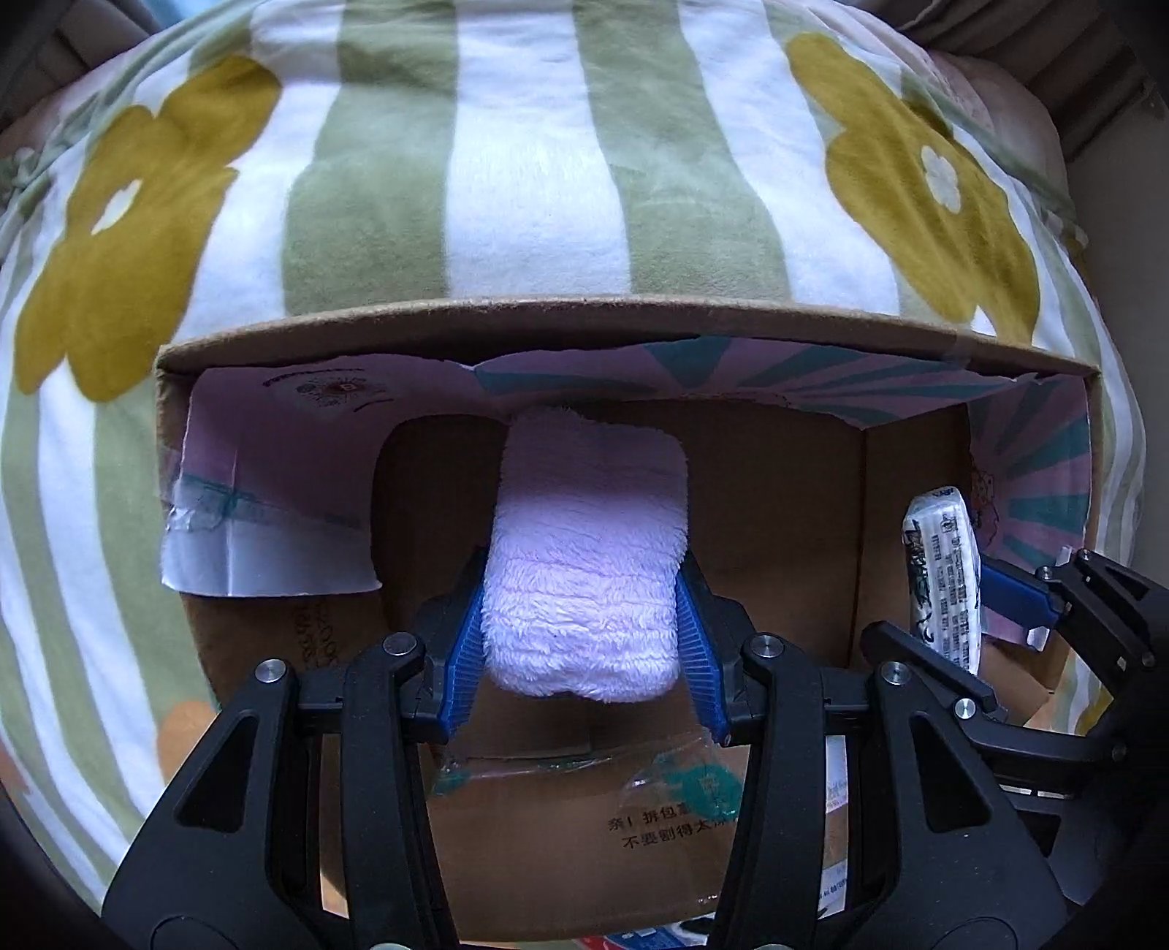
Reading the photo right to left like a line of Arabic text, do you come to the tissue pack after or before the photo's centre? Before
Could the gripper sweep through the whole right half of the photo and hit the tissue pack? Yes
